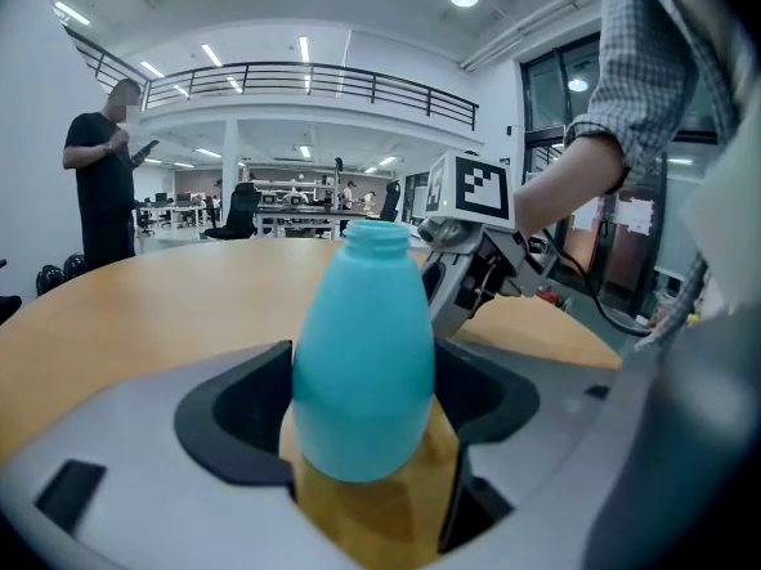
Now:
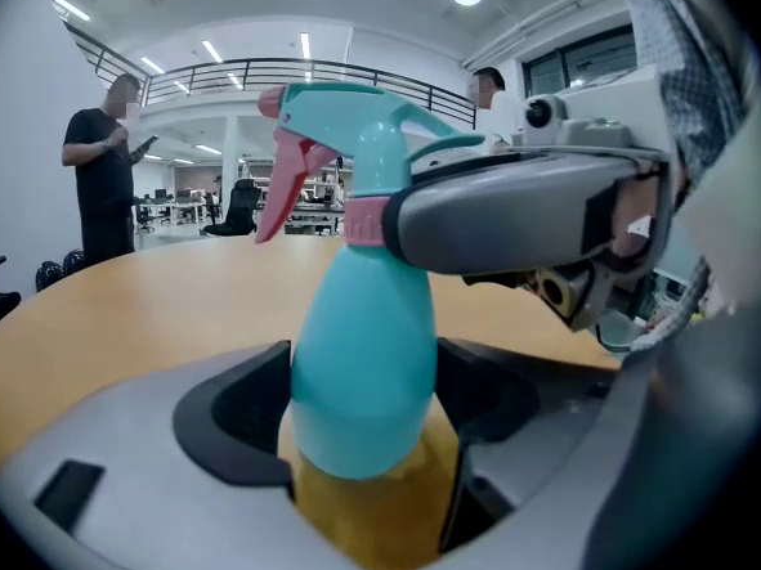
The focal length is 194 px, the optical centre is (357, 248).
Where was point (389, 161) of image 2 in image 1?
moved
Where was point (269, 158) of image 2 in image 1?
[269, 162]
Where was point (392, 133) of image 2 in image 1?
moved
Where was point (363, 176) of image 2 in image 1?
moved
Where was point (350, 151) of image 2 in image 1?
moved
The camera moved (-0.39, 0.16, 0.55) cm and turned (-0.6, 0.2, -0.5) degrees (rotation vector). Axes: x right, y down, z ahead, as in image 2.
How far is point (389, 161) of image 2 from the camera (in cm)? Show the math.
In image 1: it moved, so can't triangulate
Estimated depth ≈ 7.1 cm
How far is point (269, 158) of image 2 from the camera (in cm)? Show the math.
In image 1: (269, 162)
Lens distortion: too large to triangulate
Estimated depth ≈ 430.3 cm
